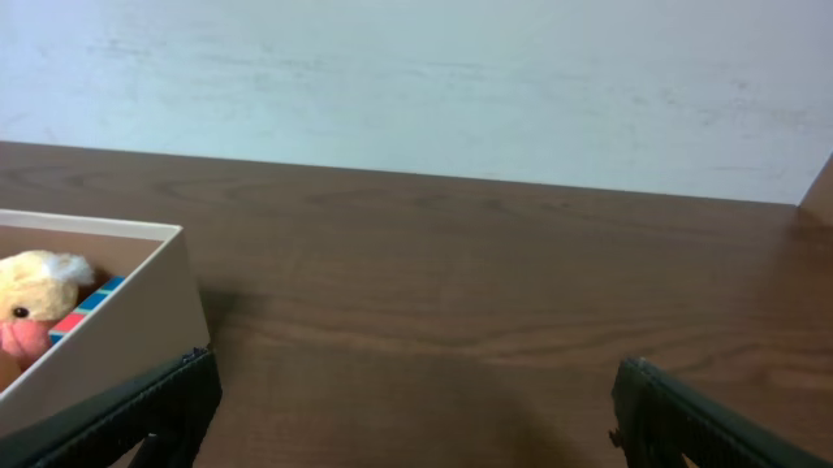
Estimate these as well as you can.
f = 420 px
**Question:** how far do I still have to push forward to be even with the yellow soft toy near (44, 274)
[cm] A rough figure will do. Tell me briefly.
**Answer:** Approximately 14 centimetres.

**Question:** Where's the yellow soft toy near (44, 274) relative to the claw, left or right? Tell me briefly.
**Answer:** Should be left.

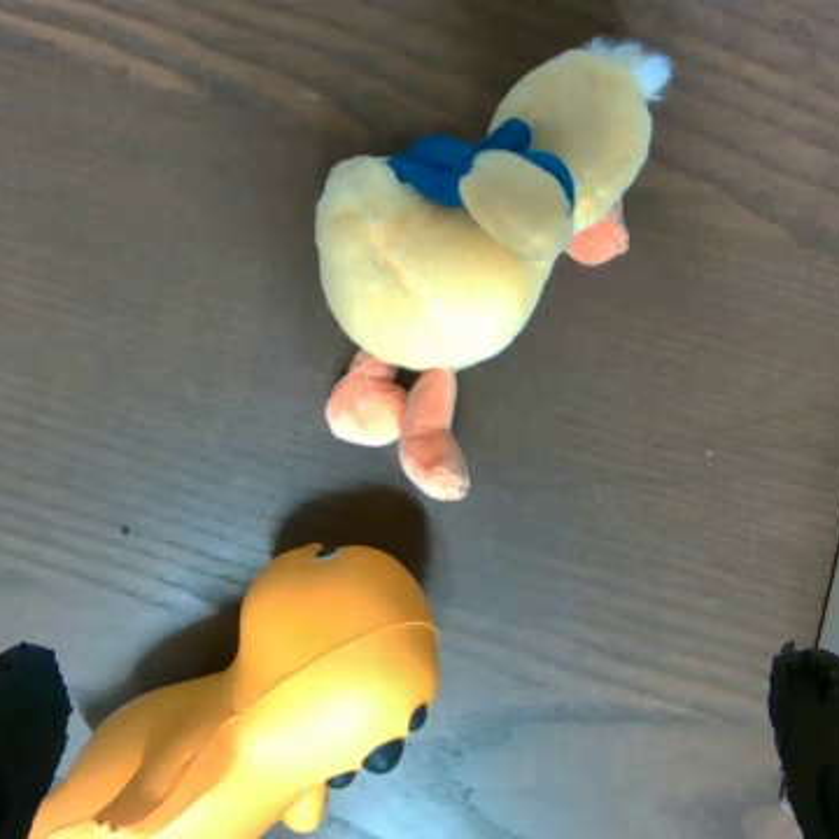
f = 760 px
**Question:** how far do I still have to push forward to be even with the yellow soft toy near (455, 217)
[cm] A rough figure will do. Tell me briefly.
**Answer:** Approximately 14 centimetres.

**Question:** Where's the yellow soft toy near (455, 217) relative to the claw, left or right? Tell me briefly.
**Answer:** Should be right.

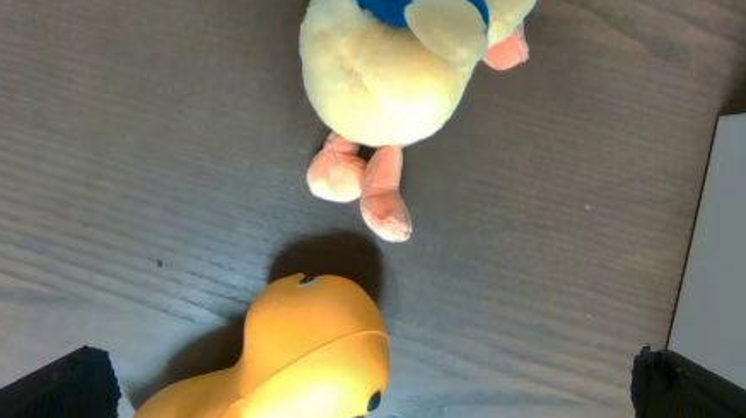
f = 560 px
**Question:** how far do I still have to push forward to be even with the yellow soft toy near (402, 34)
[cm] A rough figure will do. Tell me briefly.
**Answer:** Approximately 14 centimetres.

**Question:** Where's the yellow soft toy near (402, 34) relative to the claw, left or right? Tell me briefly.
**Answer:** Should be right.

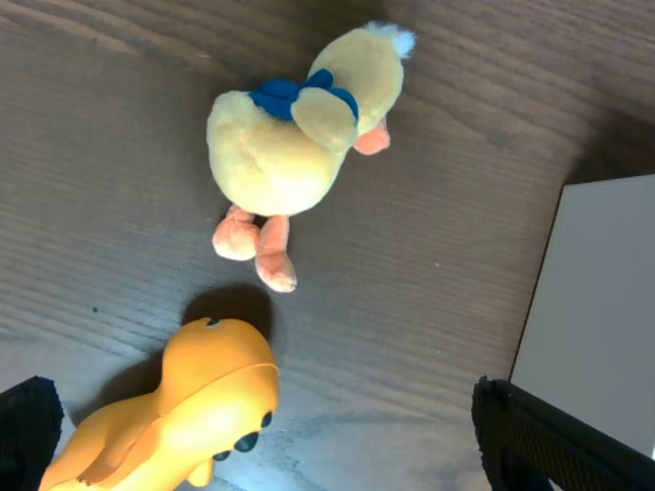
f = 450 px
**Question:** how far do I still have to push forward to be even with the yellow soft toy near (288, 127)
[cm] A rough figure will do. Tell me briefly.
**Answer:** Approximately 14 centimetres.

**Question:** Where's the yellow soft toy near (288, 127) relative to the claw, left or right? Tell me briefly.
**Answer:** Should be right.

